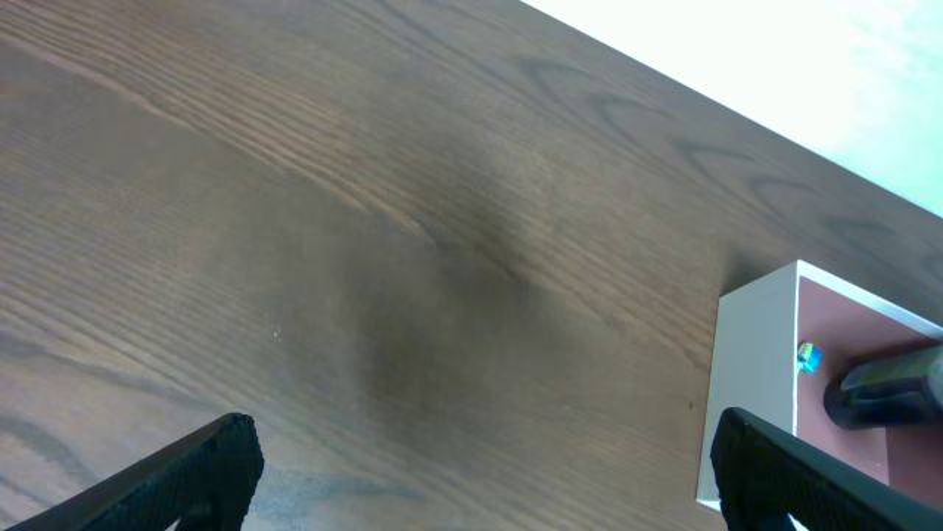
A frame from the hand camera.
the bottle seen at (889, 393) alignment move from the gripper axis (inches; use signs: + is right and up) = [12.7, -7.0]
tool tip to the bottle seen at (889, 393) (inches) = 16.9
